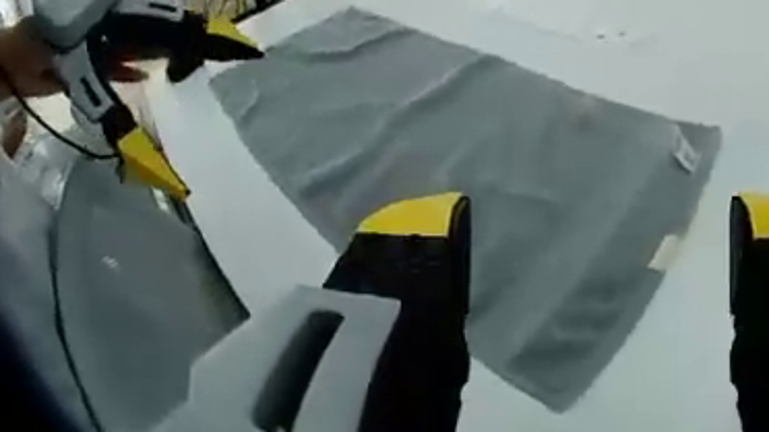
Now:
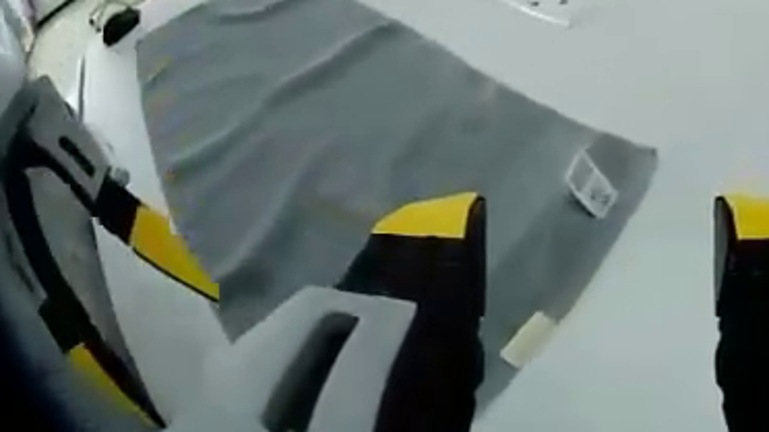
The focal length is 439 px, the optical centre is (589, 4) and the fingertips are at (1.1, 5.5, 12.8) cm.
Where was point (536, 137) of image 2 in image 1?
[634, 128]
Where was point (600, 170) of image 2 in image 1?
[687, 142]
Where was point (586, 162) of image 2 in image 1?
[679, 136]
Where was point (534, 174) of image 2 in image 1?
[638, 152]
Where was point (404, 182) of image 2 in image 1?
[544, 170]
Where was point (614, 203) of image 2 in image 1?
[697, 164]
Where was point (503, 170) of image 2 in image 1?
[615, 153]
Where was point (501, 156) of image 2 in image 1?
[612, 143]
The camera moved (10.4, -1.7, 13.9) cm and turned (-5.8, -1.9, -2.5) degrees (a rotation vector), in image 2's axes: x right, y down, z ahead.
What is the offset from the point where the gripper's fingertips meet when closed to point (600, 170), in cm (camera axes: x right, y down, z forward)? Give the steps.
In image 1: (687, 142)
Lens distortion: small
With the camera's turn undone = (687, 142) rotated by (5.8, 1.9, 2.5) degrees = (695, 100)
Disparity in x = 695 - 600 = 95 px
Pixels from centre = 695 - 589 = 106 px
Depth = (focal length · move right - pixels from centre · move ahead) / disparity = (439 · 10.4 - 106 · 13.9) / 95 = (4565.6 - 1473.4) / 95 = 3092.2 / 95 = 32.5 cm
Right of the camera ≈ 0.9 cm
Down from the camera ≈ 13.0 cm
Offset = (right, down, depth) - fingertips = (0.9, 13.0, 32.5) - (1.1, 5.5, 12.8) = (-0.2, 7.5, 19.7) cm
Between the fingers? no
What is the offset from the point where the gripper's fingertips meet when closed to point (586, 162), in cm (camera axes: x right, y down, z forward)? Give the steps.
In image 1: (679, 136)
Lens distortion: small
With the camera's turn undone = (679, 136) rotated by (5.8, 1.9, 2.5) degrees = (687, 94)
Disparity in x = 687 - 586 = 101 px
Pixels from centre = 687 - 589 = 98 px
Depth = (focal length · move right - pixels from centre · move ahead) / disparity = (439 · 10.4 - 98 · 13.9) / 101 = (4565.6 - 1362.2) / 101 = 3203.4 / 101 = 31.7 cm
Right of the camera ≈ -0.2 cm
Down from the camera ≈ 12.0 cm
Offset = (right, down, depth) - fingertips = (-0.2, 12.0, 31.7) - (1.1, 5.5, 12.8) = (-1.3, 6.5, 18.9) cm
Between the fingers? no
